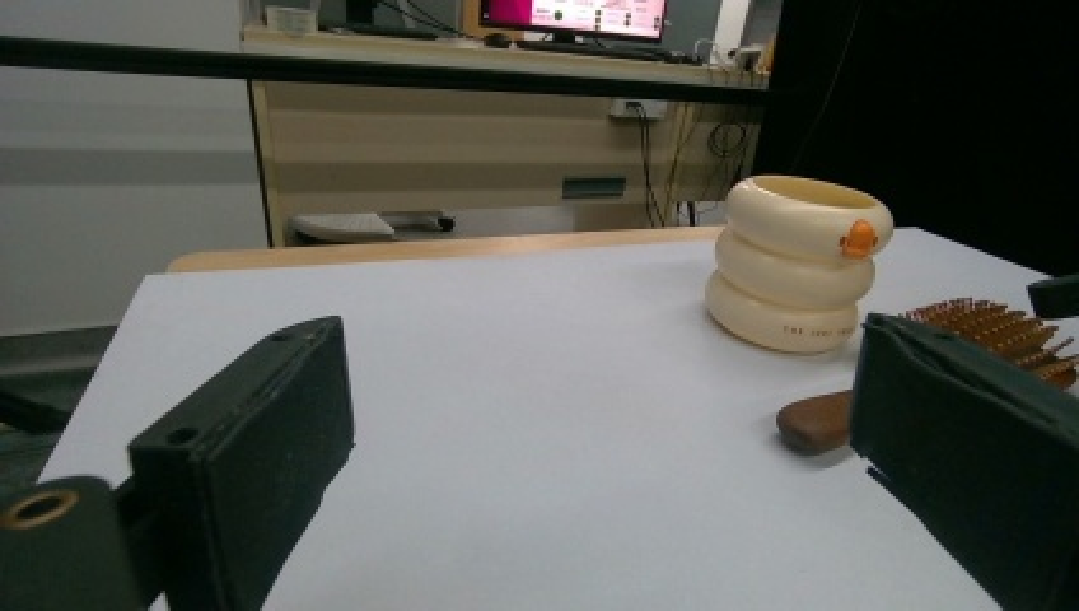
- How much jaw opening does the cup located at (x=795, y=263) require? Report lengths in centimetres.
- Probably around 9.8 centimetres.
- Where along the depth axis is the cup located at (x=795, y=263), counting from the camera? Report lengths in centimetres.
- It's 33.9 centimetres away.
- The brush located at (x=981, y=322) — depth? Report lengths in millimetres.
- Its depth is about 330 millimetres.
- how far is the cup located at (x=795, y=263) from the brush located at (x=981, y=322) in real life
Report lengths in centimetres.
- Around 11.4 centimetres, point to point.
